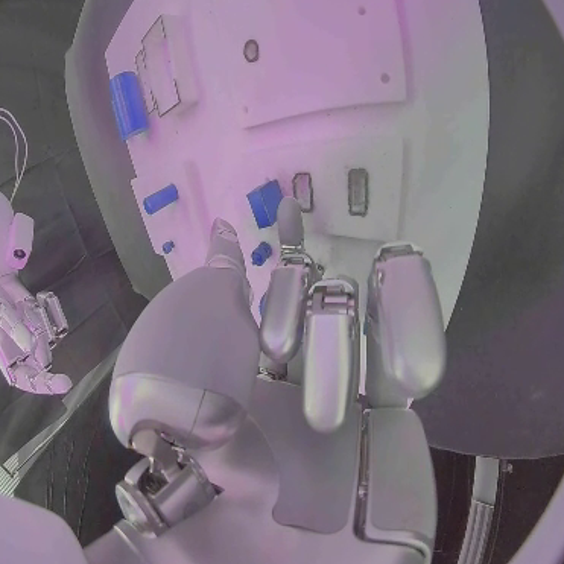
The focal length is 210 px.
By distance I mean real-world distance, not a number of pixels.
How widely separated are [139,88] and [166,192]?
10.8 cm

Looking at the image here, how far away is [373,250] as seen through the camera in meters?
0.14

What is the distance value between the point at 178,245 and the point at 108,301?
3.724 ft

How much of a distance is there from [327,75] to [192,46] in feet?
0.39

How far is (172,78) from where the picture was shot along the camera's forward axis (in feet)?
0.39

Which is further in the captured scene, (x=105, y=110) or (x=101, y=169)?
(x=101, y=169)

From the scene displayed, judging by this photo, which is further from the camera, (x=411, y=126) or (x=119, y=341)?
(x=119, y=341)

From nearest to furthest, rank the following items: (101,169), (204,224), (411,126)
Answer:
(411,126) < (204,224) < (101,169)

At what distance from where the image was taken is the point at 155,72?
12.3cm

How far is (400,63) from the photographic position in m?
0.07

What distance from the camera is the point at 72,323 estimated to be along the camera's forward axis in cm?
74.6

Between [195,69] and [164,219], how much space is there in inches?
6.12

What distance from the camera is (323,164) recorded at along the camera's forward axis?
0.12 m

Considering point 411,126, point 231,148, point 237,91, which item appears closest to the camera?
point 411,126

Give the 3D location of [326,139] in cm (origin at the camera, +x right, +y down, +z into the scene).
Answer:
(2.9, -6.9, 11.4)

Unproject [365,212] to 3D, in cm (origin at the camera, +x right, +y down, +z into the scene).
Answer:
(5.3, -3.4, 12.1)

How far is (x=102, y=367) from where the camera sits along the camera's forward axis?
2.981 feet

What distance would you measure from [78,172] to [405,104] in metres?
1.17

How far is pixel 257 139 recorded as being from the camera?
0.450 ft

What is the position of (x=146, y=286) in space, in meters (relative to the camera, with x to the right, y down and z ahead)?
(-0.362, 0.015, 0.480)

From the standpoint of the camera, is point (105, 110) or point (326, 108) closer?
point (326, 108)

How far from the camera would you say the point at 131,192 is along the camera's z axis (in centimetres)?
28.7

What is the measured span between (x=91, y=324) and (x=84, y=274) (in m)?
0.26
